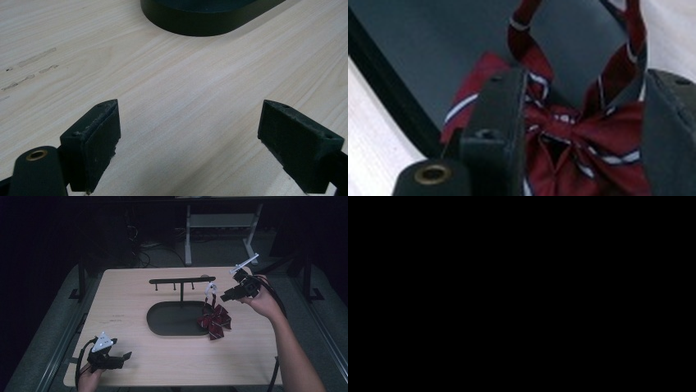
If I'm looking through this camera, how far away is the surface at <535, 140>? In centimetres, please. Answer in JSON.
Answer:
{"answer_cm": 23.0}
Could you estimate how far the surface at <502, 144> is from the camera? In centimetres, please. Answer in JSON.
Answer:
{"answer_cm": 7.3}
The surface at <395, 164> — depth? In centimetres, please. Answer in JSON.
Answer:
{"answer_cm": 28.1}
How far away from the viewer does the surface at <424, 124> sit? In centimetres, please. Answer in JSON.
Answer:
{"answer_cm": 28.4}
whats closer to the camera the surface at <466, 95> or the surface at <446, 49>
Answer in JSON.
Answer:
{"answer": "surface at <466, 95>"}
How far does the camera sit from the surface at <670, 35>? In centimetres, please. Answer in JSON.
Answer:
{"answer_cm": 27.0}
